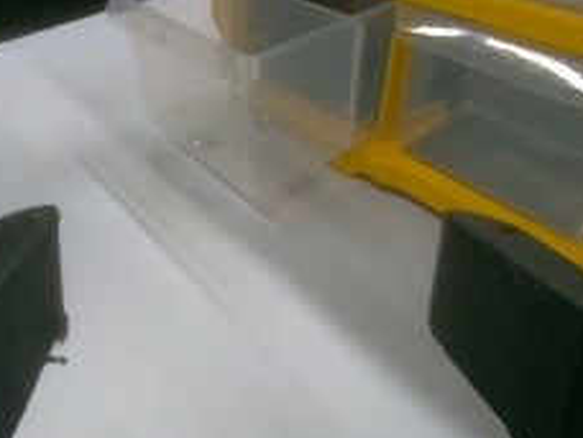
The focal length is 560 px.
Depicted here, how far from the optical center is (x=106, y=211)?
0.31 metres

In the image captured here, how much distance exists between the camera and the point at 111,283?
270 millimetres

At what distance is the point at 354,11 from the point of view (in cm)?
30.7

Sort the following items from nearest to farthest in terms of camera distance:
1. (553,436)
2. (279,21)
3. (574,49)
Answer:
(553,436)
(574,49)
(279,21)

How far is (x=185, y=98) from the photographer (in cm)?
29.9

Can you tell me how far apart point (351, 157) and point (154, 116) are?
12.3cm

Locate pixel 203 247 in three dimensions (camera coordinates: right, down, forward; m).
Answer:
(-0.047, 0.015, 0.293)

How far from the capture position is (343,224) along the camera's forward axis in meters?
0.31

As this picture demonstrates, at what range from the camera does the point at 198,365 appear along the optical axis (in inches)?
9.45

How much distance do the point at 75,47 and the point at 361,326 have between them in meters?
0.38

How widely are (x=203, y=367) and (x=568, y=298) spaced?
0.18m

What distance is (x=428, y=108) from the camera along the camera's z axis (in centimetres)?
30.4

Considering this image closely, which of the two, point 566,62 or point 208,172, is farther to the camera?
point 208,172

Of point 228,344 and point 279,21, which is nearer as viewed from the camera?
point 228,344

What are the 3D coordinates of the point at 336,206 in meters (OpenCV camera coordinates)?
(0.024, -0.007, 0.323)

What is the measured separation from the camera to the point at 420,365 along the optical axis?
0.25m

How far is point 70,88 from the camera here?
1.394 feet

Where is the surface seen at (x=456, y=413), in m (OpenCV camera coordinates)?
(0.063, 0.076, 0.235)

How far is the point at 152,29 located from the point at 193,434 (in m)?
0.19

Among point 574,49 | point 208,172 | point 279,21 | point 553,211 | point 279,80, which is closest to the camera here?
point 574,49

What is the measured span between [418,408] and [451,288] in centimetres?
14.9

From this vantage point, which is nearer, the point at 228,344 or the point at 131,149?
the point at 228,344

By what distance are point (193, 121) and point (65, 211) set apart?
0.303ft
